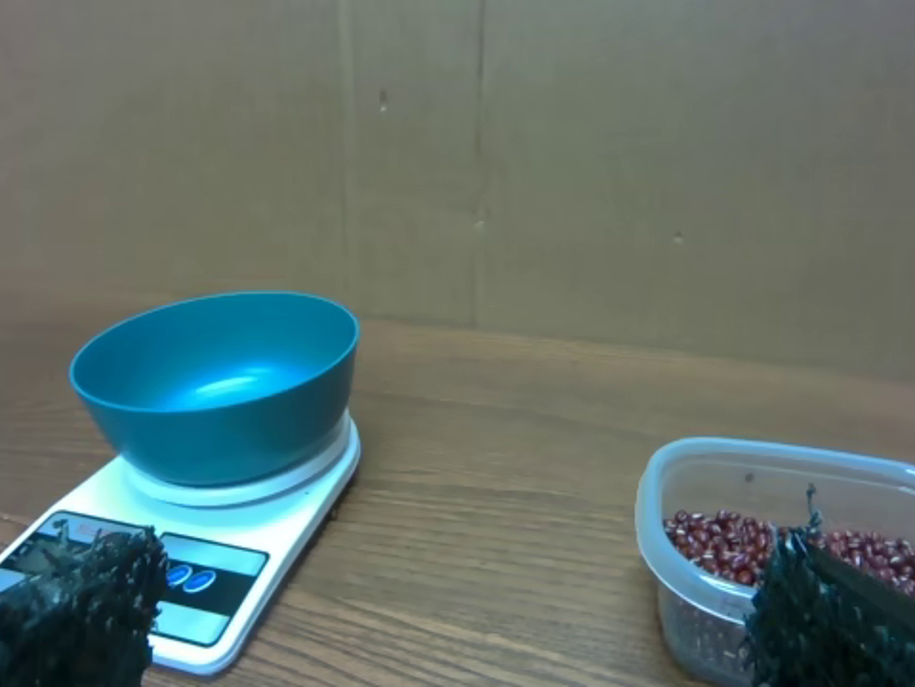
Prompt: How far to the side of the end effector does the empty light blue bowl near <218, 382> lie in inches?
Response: 7.2 inches left

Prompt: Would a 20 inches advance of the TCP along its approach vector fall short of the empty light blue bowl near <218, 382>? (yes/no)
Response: no

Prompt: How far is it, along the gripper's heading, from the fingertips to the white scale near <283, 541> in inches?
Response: approx. 7.4 inches

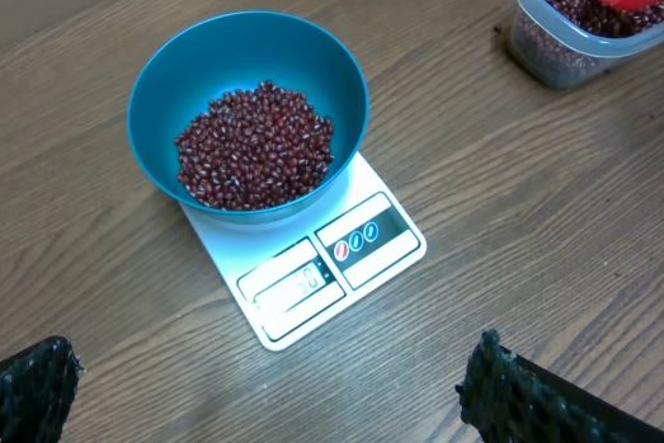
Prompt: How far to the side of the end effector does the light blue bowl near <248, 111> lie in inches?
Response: 0.9 inches left

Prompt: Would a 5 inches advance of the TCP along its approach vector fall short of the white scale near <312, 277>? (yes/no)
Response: yes

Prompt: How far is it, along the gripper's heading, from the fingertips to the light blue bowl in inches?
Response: approx. 10.8 inches

